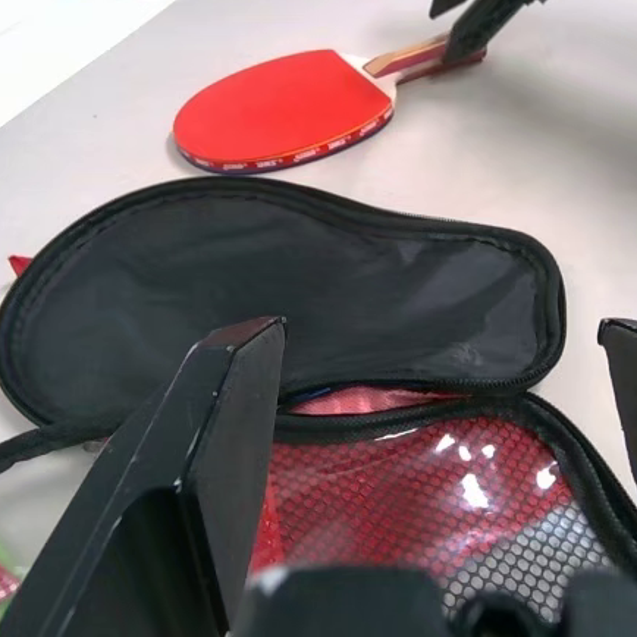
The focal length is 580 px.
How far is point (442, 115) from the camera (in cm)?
39.7
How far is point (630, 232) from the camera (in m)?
0.281
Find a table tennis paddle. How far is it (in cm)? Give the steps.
Location: (295, 109)
Edges: (177, 143), (483, 55)
Size in the image = √((483 − 177)² + (143 − 55)²) = 318 px
Real size ≈ 24.0 cm
Depth = focal length × real size ÷ size in the image = 580 × 24.0 ÷ 318 = 43.8 cm
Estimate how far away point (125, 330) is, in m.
0.261
